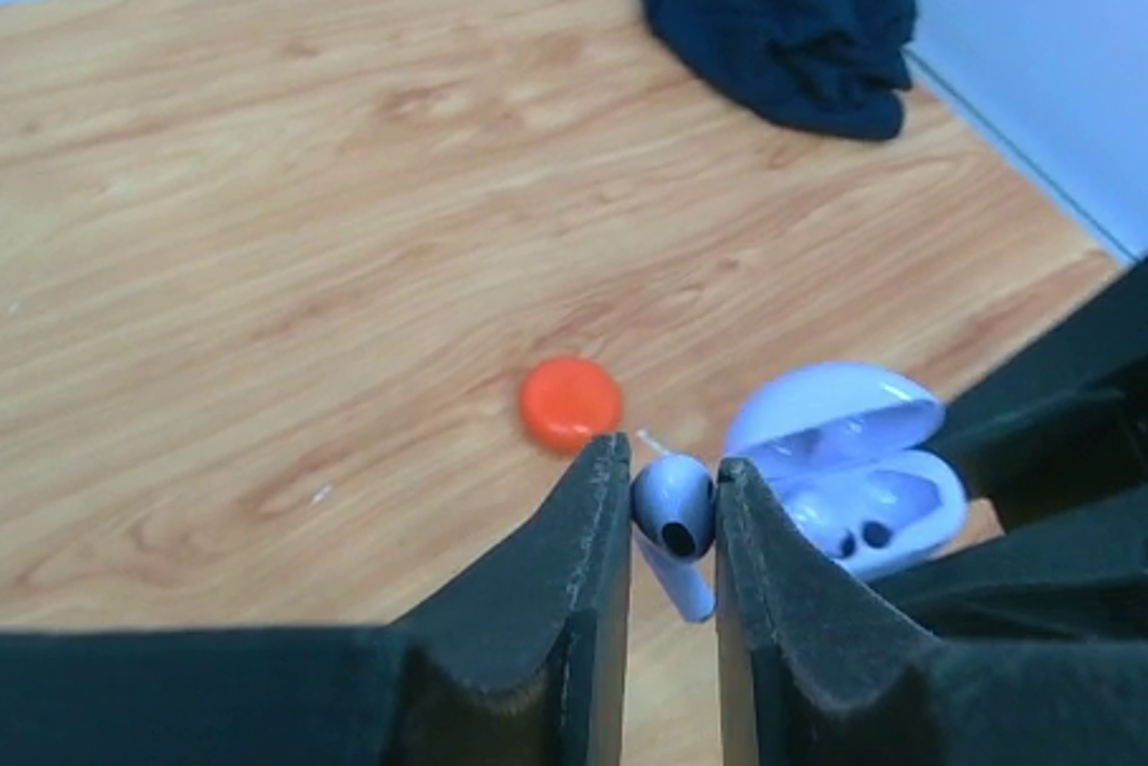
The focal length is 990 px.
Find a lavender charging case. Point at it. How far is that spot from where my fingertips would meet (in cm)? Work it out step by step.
Where the fingertips would meet: pixel (673, 473), depth ≈ 14.9 cm
Lavender charging case: pixel (828, 431), depth ≈ 19.3 cm
Forward = object depth - fingertip depth = 19.3 - 14.9 = 4.4 cm
Right of the fingertips ≈ 3.0 cm
Down from the fingertips ≈ -0.3 cm
Straight-line distance = sqrt(forward^2 + right^2 + down^2) = sqrt(4.4^2 + 3.0^2 + (-0.3)^2) = 5.3 cm
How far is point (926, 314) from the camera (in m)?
0.588
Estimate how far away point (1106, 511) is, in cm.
20.0
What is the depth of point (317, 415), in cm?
44.2
